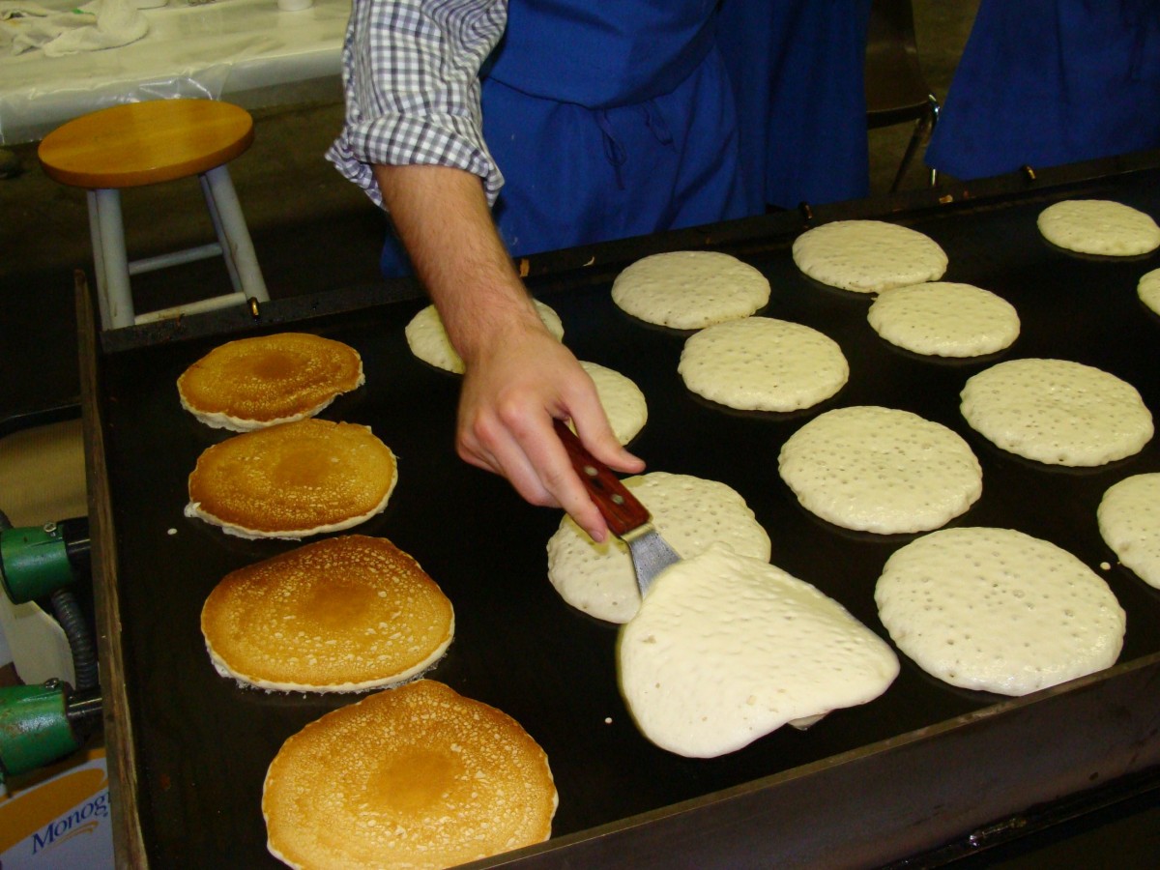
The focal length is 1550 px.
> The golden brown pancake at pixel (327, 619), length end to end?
In the real world, the longest dimension of the golden brown pancake at pixel (327, 619) is about 13.7 centimeters.
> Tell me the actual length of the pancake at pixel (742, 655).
In the real world, the longest dimension of the pancake at pixel (742, 655) is about 14.0 centimeters.
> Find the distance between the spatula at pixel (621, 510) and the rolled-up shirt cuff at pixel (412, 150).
The rolled-up shirt cuff at pixel (412, 150) lies at a distance from the spatula at pixel (621, 510) of about 27.1 centimeters.
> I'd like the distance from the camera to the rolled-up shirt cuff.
The distance between the lens and the rolled-up shirt cuff is 91.6 centimeters.
